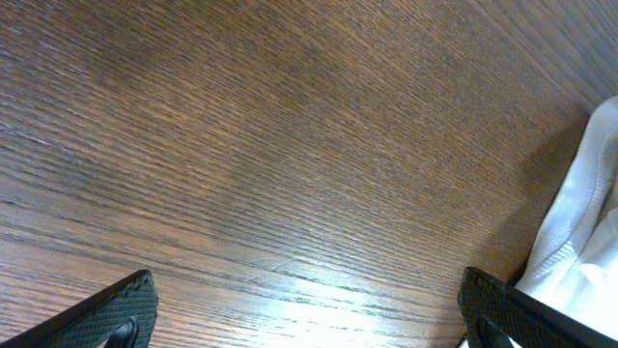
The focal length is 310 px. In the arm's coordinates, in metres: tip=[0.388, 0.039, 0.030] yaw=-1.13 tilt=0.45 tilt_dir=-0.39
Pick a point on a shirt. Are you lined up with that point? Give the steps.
Shirt: pixel (583, 222)
Going straight down, the gripper lands at: (274, 237)
Gap right in the image ≈ 0.189 m
Gap up in the image ≈ -0.008 m, after correcting for the viewing angle (in raw pixels, the point is above the landing spot)
Image right, in the arm's axes = (cos(yaw), sin(yaw)) = (cos(-1.13), sin(-1.13)) = (0.427, -0.904)
Image up, in the arm's axes = (-sin(yaw), cos(yaw)) = (0.904, 0.427)
Move = gap right · image right + gap up · image up = 0.189 · (0.427, -0.904) + (-0.008) · (0.904, 0.427) = (0.073, -0.174) m
Target = tip + move = (0.388, 0.039) + (0.073, -0.174) = (0.461, -0.135) m
Distance to move = √(0.073² + (-0.174)²) = 0.189 m
Lined up (within 0.02 m)? 0.189 ≥ 0.02, so no
